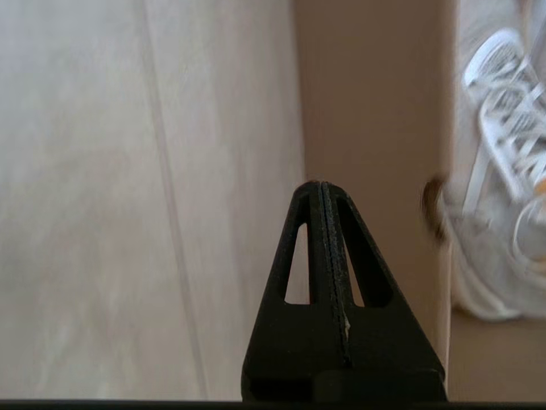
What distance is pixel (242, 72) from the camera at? Approximately 22 cm.
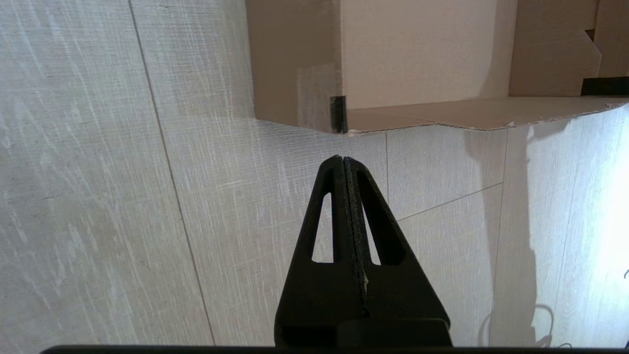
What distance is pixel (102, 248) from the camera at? Approximately 22 cm.
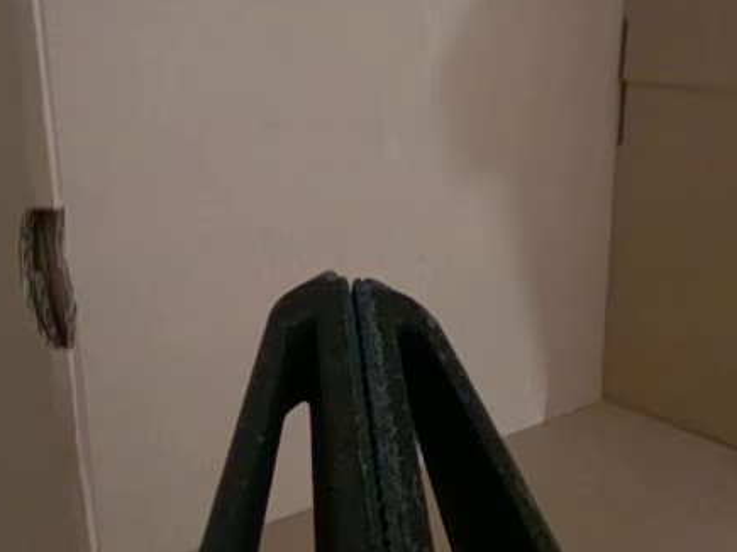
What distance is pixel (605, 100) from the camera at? Approximately 42 cm.
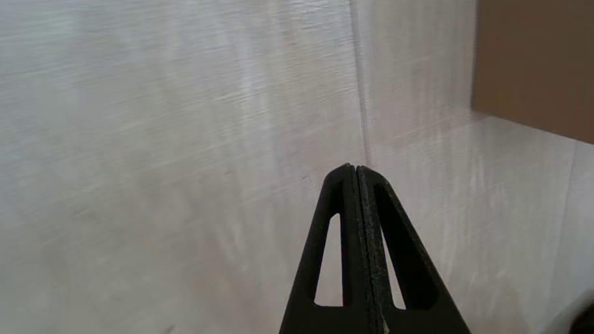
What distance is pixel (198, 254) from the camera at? Approximately 19 cm.
